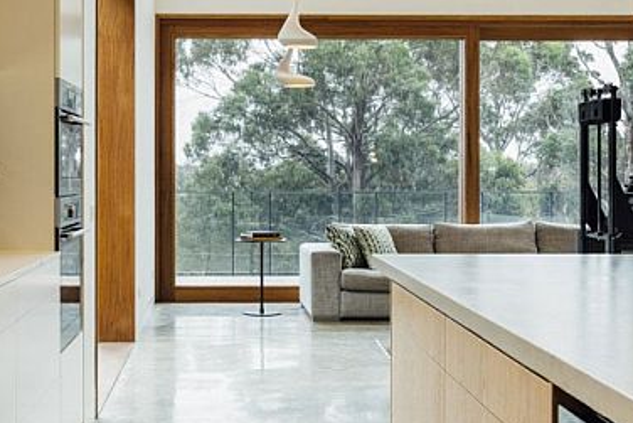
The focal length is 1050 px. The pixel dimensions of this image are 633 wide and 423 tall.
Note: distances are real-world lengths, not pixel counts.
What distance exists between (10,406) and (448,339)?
4.13 feet

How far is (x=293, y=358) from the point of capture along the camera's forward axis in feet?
20.7

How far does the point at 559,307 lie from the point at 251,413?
2.85 meters

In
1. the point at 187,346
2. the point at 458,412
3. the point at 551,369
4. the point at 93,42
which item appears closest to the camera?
the point at 551,369

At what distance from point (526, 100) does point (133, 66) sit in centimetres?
349

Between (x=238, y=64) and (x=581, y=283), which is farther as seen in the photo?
(x=238, y=64)

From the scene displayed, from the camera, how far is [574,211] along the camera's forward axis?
8.71 metres

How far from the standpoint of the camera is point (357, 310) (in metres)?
7.68

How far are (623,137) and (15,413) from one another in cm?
668

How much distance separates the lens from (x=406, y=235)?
26.9ft

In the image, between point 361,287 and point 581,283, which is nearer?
point 581,283

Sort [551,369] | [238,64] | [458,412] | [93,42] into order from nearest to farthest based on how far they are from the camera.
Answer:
1. [551,369]
2. [458,412]
3. [93,42]
4. [238,64]

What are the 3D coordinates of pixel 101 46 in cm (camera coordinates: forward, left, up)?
(665, 139, 106)

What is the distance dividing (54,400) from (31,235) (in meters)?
0.59

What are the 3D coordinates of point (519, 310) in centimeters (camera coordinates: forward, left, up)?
(226, -42, -20)

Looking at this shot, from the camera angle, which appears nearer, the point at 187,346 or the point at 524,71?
the point at 187,346

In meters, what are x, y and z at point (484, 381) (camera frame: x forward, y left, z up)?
(2.20, -0.33, -0.34)

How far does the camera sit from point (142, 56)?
7.29 metres

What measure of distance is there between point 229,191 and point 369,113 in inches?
51.3

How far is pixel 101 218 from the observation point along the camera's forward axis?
21.6 feet

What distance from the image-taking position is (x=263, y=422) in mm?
4809

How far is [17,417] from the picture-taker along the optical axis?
304cm

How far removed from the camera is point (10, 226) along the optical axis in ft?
12.4
